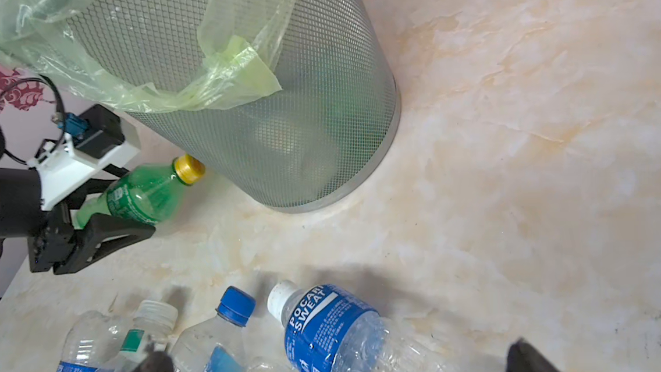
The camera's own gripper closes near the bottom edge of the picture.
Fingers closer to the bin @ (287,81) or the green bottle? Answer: The bin
